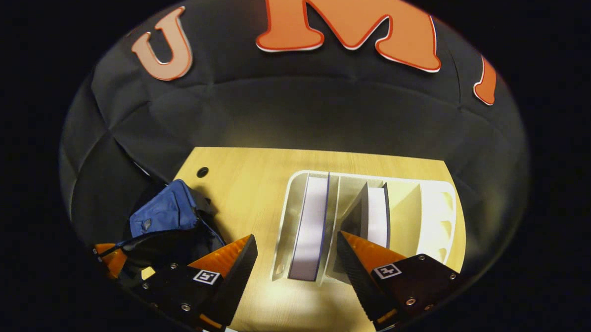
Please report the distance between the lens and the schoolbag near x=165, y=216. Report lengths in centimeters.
30.4 cm.

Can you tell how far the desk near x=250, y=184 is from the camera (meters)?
0.485 m or so.

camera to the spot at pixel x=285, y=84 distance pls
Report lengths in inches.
Somewhere near 12.3 in.

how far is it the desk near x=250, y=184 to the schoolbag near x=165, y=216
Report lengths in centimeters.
Around 29.0 cm.

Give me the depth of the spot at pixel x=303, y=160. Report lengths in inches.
21.0 in from the camera.

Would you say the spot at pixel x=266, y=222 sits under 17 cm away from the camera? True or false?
False.

